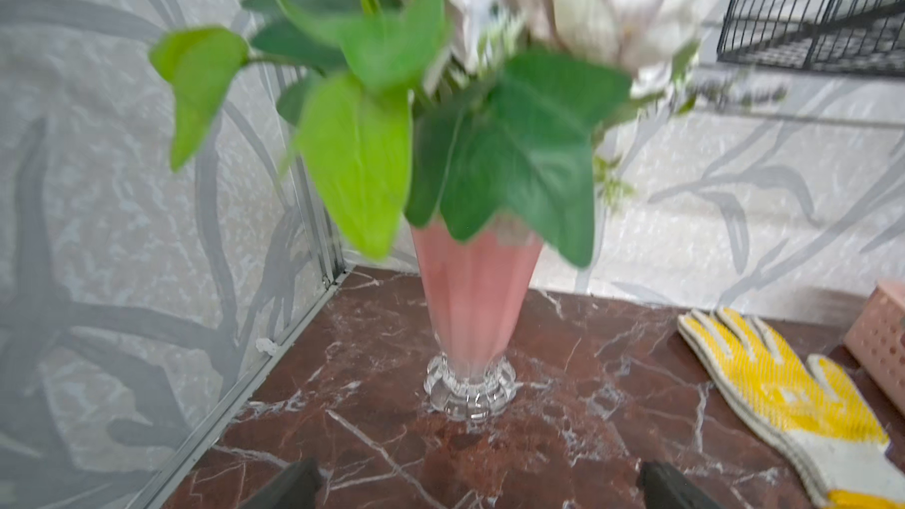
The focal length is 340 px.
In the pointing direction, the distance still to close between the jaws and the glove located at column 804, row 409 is 18 cm.
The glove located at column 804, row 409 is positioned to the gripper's right.
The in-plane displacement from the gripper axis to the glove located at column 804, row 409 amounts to 31 cm to the right and 16 cm down.
